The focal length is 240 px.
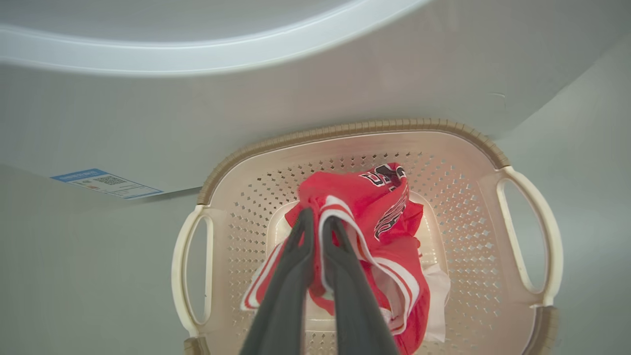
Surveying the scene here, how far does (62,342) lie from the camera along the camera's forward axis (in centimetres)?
27.7

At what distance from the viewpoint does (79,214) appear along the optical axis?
1.032 ft

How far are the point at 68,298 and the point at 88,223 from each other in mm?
96

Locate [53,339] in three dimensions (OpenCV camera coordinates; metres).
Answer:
(-0.325, 0.184, 0.277)

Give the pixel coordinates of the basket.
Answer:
[493,207]

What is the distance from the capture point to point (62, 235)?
306 mm

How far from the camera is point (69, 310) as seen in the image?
0.285 m

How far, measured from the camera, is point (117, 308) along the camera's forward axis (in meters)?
0.291

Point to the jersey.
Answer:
(380, 197)

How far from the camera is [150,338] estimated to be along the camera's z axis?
286 millimetres

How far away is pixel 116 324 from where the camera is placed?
0.940 ft

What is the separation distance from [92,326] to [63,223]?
14.2 centimetres

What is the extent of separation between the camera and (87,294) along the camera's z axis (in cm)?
29.2

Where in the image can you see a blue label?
(106, 182)

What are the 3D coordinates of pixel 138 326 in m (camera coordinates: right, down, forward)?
(-0.218, 0.166, 0.288)
